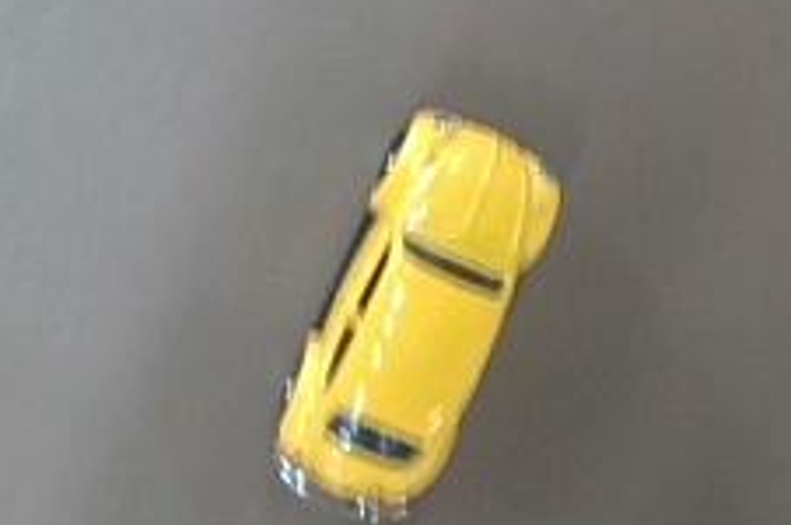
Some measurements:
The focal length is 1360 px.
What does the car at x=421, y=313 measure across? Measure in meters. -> 0.045 meters
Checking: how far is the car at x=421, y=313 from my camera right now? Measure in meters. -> 0.354 meters
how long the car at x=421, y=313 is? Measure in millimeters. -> 106 millimeters
